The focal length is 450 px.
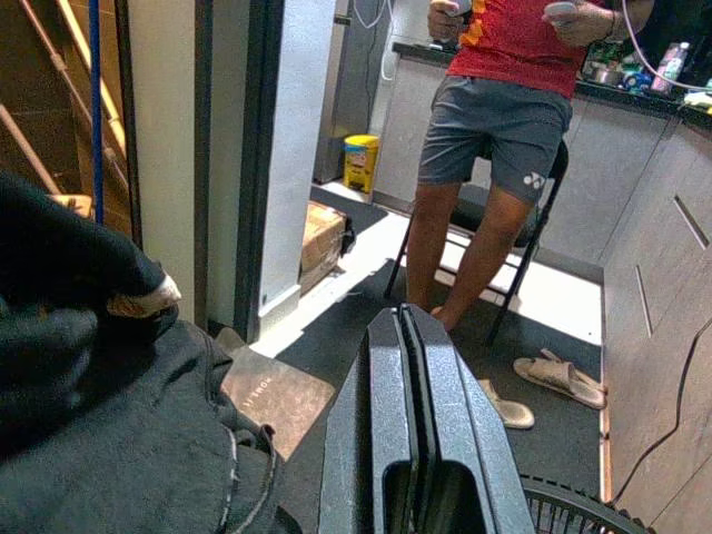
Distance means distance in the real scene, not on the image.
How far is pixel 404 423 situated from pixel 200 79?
86.7cm

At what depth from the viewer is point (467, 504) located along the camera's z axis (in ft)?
0.21

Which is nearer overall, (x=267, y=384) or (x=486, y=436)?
(x=486, y=436)

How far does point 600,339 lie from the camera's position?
1.44 m

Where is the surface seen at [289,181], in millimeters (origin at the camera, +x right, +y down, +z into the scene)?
(-171, -194, 1100)

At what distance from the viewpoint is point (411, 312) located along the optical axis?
9.8 cm

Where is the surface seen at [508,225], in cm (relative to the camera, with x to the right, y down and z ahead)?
(35.7, -8.6, 107.5)

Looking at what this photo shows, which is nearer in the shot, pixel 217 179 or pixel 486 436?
pixel 486 436

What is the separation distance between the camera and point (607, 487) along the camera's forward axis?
37.37 inches

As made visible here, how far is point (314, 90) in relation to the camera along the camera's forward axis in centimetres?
105.9

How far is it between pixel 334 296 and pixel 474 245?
50.2cm

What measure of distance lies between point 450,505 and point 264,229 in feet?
3.38

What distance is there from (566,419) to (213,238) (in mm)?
972

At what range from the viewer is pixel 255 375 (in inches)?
42.62

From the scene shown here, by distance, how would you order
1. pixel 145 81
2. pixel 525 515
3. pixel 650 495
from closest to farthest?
pixel 525 515
pixel 650 495
pixel 145 81

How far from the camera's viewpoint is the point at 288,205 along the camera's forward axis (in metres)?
1.13

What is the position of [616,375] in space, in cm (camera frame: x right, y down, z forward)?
(67.1, 29.9, 116.9)

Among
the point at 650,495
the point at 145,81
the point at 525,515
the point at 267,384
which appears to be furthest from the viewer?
the point at 267,384

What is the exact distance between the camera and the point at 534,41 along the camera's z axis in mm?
1011

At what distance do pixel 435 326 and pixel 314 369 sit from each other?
108.7cm

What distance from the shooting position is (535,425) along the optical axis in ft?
3.59

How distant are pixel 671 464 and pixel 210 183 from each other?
3.253 ft

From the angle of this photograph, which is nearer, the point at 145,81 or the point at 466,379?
the point at 466,379
